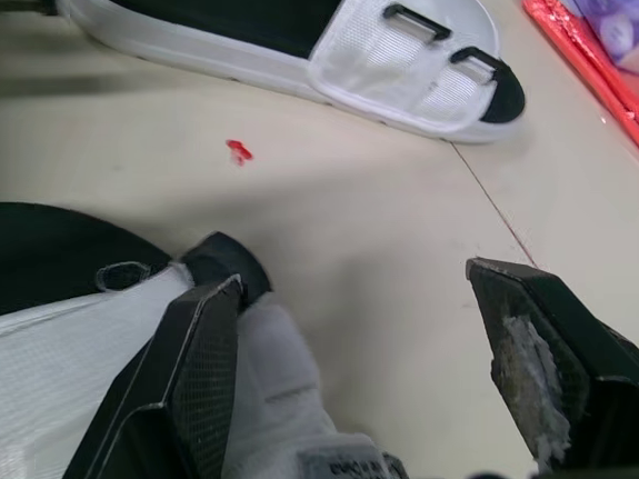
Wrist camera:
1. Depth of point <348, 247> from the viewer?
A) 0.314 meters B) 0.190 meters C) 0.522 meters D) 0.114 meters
B)
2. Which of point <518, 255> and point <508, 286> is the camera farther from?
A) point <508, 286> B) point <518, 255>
B)
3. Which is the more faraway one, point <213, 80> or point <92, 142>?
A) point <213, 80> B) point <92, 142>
A)
